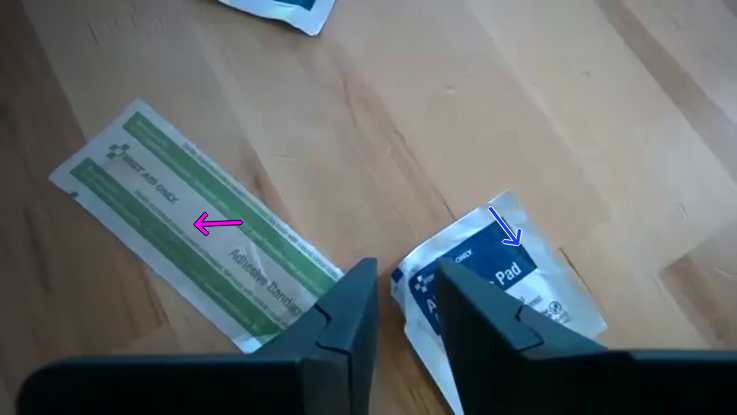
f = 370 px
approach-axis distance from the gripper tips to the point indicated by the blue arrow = 0.01 m.
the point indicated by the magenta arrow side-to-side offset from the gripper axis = Left 0.07 m.
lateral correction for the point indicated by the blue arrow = Right 0.03 m.
